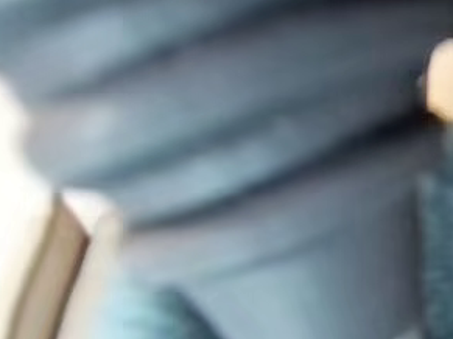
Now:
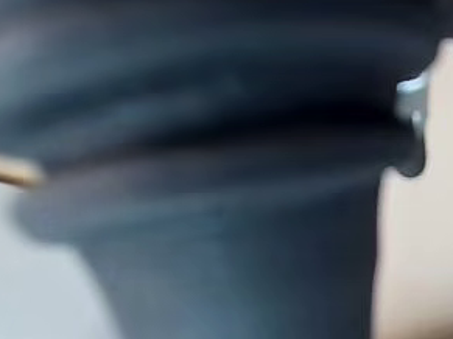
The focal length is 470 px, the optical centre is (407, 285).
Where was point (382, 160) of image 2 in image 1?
on the gripper
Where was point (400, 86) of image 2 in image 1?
on the gripper
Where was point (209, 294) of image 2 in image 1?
moved
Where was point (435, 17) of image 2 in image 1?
on the gripper
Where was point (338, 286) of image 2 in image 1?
on the gripper
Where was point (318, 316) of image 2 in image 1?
on the gripper
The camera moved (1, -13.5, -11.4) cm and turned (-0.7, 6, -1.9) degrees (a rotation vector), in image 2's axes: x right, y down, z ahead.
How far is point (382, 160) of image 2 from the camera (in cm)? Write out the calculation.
Same point in image 1: it moves with the camera, so can't triangulate
Depth by eye ≈ 5.8 cm
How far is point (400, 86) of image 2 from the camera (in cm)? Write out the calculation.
Same point in image 1: it moves with the camera, so can't triangulate
Depth by eye ≈ 6.3 cm
